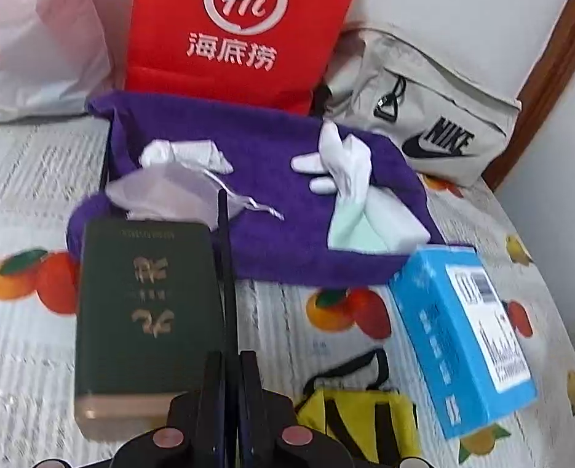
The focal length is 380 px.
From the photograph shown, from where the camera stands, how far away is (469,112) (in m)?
0.493

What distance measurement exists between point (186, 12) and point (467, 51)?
49.4cm

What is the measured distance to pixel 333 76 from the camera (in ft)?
1.516

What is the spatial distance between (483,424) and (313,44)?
39.9cm

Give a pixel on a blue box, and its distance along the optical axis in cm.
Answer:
[462,331], 26.4 cm

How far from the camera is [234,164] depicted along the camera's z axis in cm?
37.9

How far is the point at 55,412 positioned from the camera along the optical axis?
6.73 inches

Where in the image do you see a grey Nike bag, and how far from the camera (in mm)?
(425, 116), 469 mm

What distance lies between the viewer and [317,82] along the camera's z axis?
0.431 m

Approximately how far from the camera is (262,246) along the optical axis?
10.68 inches

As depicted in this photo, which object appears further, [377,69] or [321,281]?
[377,69]

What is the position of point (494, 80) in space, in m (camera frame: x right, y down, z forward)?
(0.415, -0.301, 0.620)

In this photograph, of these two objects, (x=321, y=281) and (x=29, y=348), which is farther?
(x=321, y=281)

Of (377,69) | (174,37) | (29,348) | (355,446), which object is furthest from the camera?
(377,69)

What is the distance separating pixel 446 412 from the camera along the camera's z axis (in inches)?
10.28

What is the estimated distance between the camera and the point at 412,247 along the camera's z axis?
13.89 inches

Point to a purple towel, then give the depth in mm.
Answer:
(267, 196), 363 mm

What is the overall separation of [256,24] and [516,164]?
2.087ft

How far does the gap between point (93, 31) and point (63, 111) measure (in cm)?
9.1

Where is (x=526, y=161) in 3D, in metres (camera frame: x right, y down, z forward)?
(0.516, -0.163, 0.684)

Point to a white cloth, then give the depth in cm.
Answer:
(182, 156), 34.4 cm

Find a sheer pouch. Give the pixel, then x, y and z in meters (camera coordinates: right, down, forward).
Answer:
(166, 196), at (-0.097, -0.032, 0.297)

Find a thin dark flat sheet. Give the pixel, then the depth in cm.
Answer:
(228, 331), 14.2 cm
